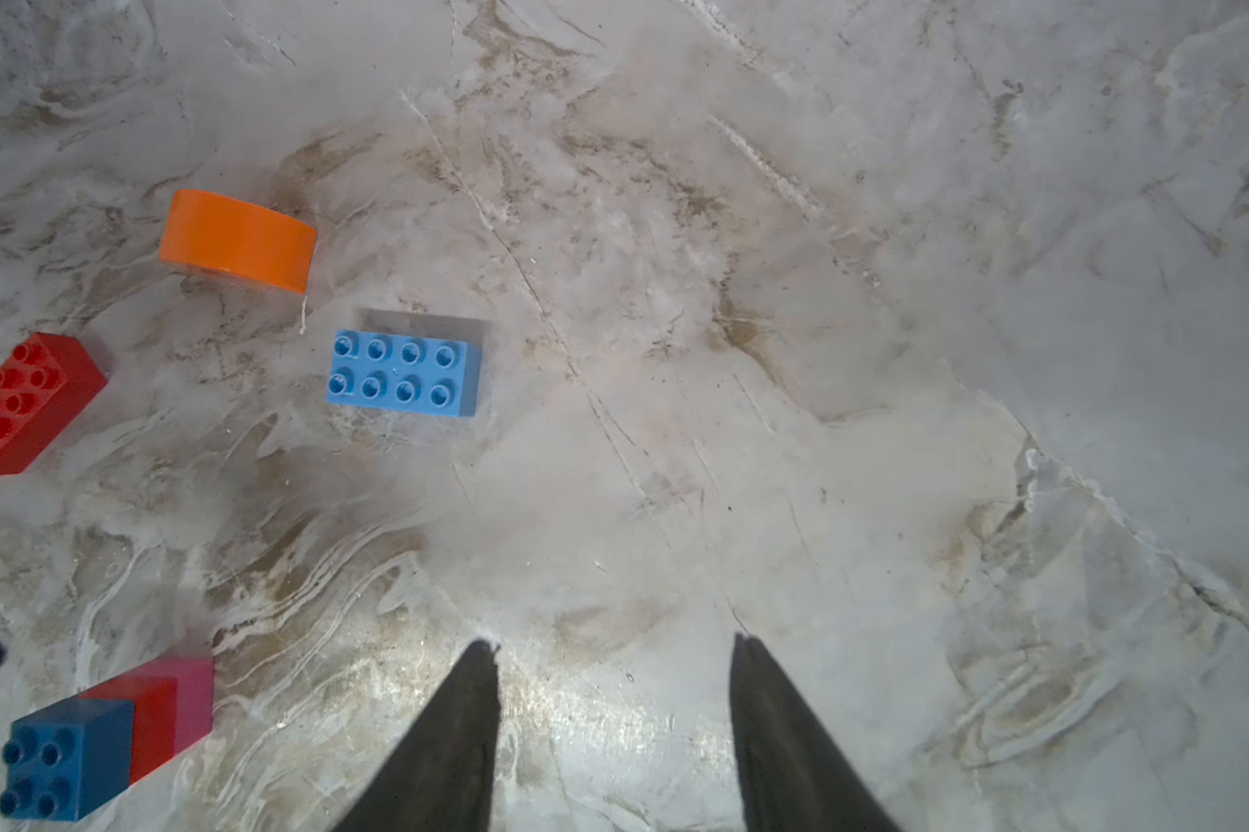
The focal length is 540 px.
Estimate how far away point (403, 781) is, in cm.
6.5
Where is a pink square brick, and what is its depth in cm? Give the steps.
Pixel: (188, 669)
Opposite edges: (161, 657), (210, 730)
Apparent size = √((210 − 161)² + (730 − 657)²) = 88 px
Physical size ≈ 3.9 cm
Distance from the camera = focal length × physical size / apparent size = 540 × 3.9 / 88 = 23.9 cm
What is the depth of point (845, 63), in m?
0.259
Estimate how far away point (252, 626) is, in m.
0.259
